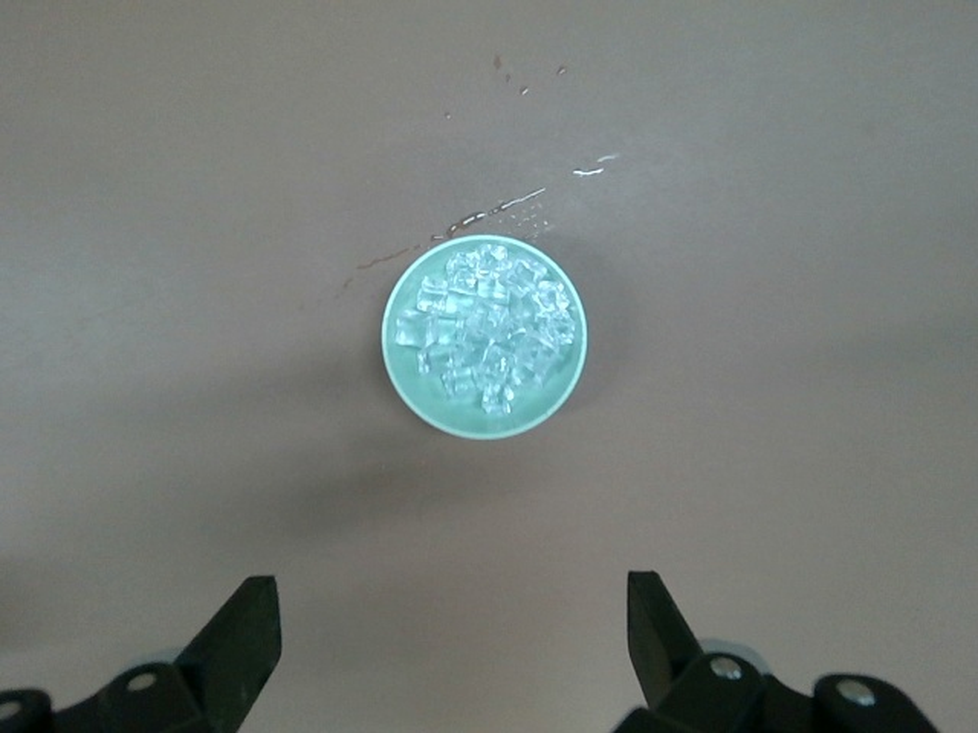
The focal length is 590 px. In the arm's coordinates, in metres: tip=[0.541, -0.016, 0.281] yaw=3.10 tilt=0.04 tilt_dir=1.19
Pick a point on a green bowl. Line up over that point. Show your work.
Green bowl: at (483, 339)
Going straight down, the gripper lands at: (478, 398)
Error right in the picture ~ 0.004 m
Error up in the picture ~ 0.041 m
Picture right, in the arm's axes = (cos(yaw), sin(yaw)) = (cos(3.10), sin(3.10)) = (-0.999, 0.042)
Picture up, in the arm's axes = (-sin(yaw), cos(yaw)) = (-0.042, -0.999)
Move = error right * picture right + error up * picture up = 0.004 * (-0.999, 0.042) + 0.041 * (-0.042, -0.999) = (-0.006, -0.041) m
Target = tip + move = (0.541, -0.016) + (-0.006, -0.041) = (0.535, -0.057) m
Distance to move = sqrt((-0.006)**2 + (-0.041)**2) = 0.041 m
Already lined up (within 0.02 m)? 0.041 >= 0.02, so no
